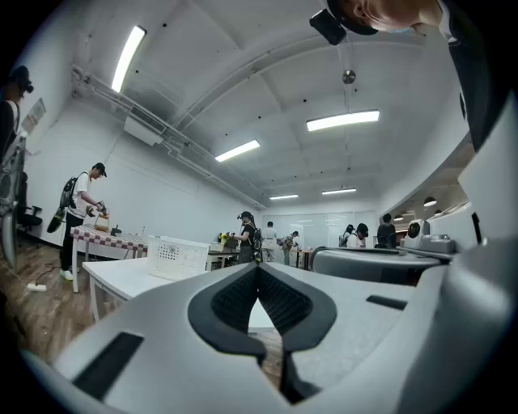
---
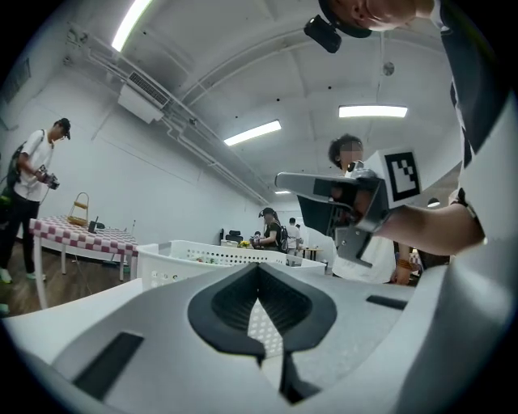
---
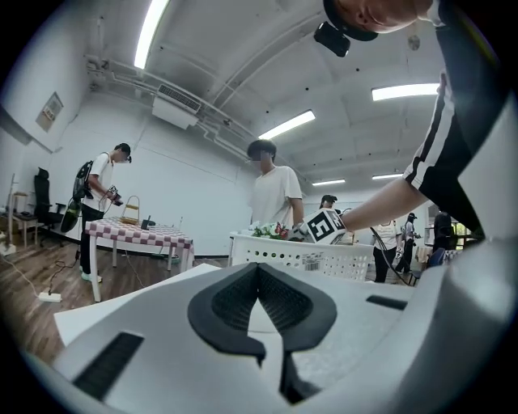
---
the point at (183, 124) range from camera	2.06 m.
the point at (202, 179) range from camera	2.77 m.
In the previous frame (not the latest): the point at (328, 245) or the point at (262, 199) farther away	The point at (262, 199).
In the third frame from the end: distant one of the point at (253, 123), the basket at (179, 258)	The point at (253, 123).
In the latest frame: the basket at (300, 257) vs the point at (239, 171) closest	The basket at (300, 257).
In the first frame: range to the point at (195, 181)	3.55 m.
